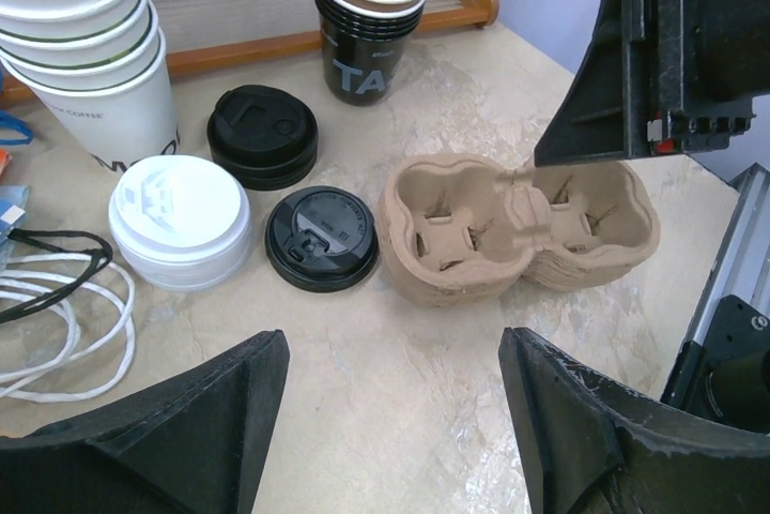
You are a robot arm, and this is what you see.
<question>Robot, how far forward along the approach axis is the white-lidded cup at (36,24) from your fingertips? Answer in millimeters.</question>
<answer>Still 156 mm.</answer>
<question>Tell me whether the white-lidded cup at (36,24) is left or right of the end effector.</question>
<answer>Pretty sure it's left.</answer>
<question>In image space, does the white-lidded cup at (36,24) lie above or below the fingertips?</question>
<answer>The white-lidded cup at (36,24) appears above the fingertips in the 2D image.</answer>
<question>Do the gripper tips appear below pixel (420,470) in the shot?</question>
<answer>No.</answer>
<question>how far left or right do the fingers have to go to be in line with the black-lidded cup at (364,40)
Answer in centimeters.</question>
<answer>Best guess: 3.6 cm to the left.</answer>
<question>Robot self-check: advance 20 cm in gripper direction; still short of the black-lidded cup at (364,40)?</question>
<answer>yes</answer>
